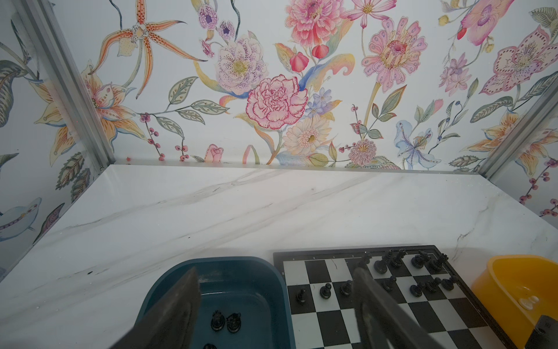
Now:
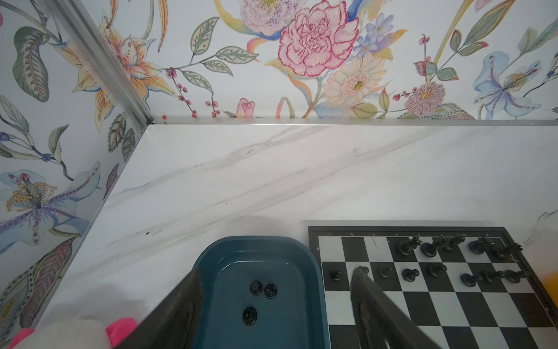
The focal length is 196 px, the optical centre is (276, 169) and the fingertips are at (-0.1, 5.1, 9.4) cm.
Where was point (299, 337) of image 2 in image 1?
out of view
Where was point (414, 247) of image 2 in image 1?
[368, 261]
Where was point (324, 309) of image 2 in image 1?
[292, 333]
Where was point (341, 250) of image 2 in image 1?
[305, 274]
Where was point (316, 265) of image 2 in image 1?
[283, 287]
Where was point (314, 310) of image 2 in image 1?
[281, 336]
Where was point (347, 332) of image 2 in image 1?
out of view
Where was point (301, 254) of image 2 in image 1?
[268, 276]
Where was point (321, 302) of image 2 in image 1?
[288, 327]
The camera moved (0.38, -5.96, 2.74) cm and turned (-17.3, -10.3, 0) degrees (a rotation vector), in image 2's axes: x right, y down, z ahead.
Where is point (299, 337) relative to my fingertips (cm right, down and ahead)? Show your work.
In image 1: out of view, so can't triangulate
Depth by eye ≈ 25.5 cm
Right of the camera ≈ 3.1 cm
Down from the camera ≈ 20.4 cm
From the fingertips = (right, down, depth) - fingertips = (3.1, 20.4, 25.5) - (-0.1, 5.1, 9.4) = (3.2, 15.3, 16.1) cm
Would closing now pinch that exact spot? no
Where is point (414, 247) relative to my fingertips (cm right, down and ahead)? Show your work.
In image 1: (368, 261)
Lens distortion: small
With the camera's turn undone = (368, 261) rotated by (17.3, 10.3, 0) degrees = (404, 202)
Disparity in y = 202 - 247 = -45 px
Pixels from centre = 202 - 169 = 33 px
Depth = (focal length · move down - pixels from centre · move ahead) / disparity = (196 · (-5.96) - 33 · 2.74) / (-45) = (-1168.16 - 90.42) / (-45) = -1258.58 / (-45) = 28.0 cm
Right of the camera ≈ 19.9 cm
Down from the camera ≈ 10.3 cm
From the fingertips = (right, down, depth) - fingertips = (19.9, 10.3, 28.0) - (-0.1, 5.1, 9.4) = (20.0, 5.2, 18.6) cm
Would closing now pinch that exact spot? no
